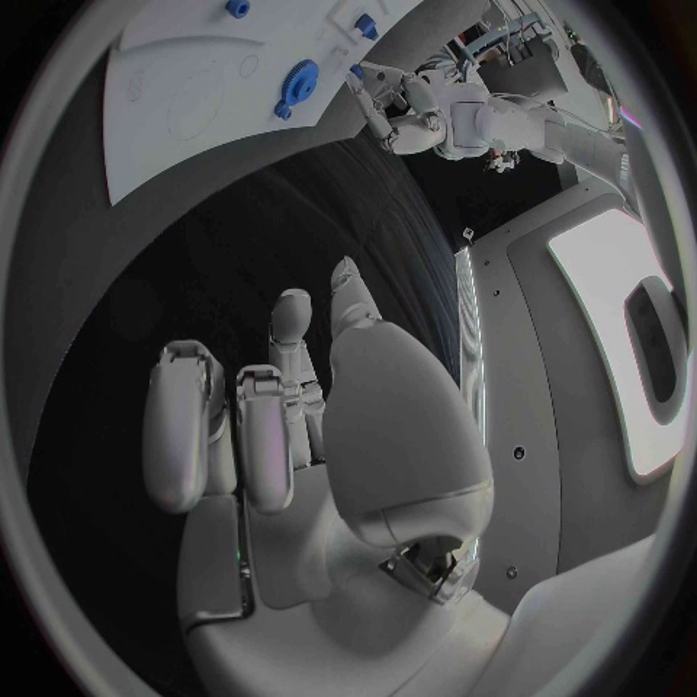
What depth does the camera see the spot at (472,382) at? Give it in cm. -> 171.3cm
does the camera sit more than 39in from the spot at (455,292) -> yes
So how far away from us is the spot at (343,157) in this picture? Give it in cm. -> 103.3cm
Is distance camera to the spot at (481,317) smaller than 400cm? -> yes
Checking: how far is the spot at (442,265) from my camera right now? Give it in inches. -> 82.7in
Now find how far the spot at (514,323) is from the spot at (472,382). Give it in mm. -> 692mm
